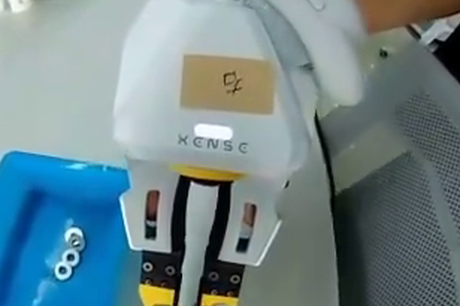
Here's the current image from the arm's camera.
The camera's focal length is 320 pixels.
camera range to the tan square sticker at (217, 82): 3.2 in
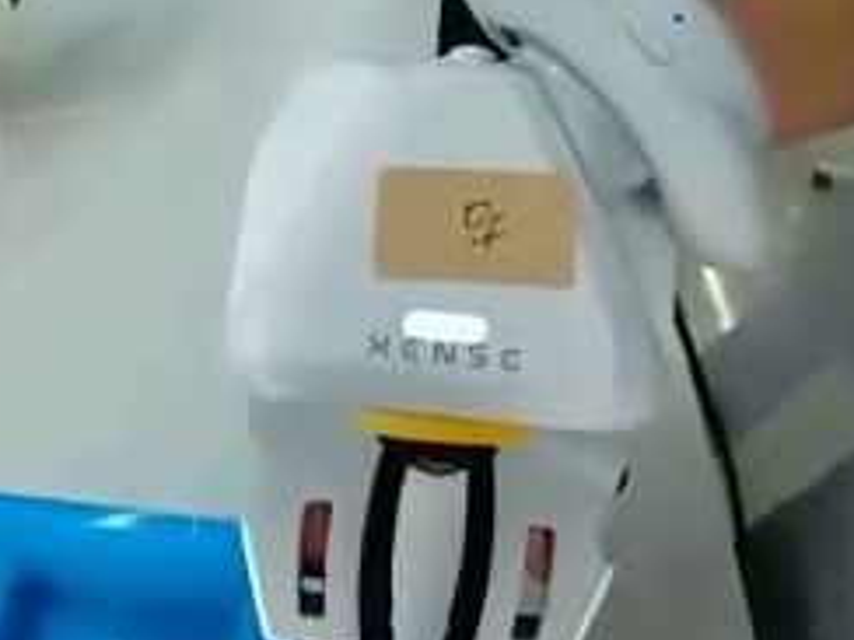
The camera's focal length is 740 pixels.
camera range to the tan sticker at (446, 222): 3.5 in
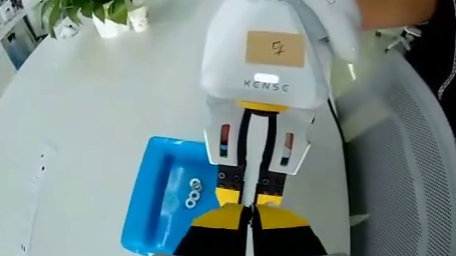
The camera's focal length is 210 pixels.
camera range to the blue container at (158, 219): 10.1 in
